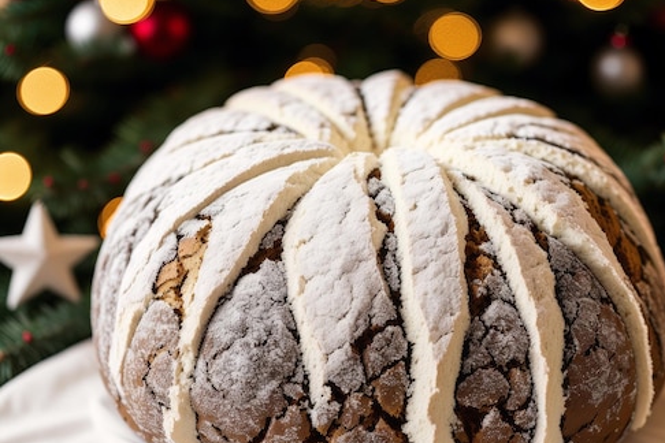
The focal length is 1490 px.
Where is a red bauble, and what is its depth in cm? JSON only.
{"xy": [162, 32], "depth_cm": 147.3}
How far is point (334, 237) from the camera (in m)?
1.05
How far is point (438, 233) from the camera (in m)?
1.05
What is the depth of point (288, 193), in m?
1.07
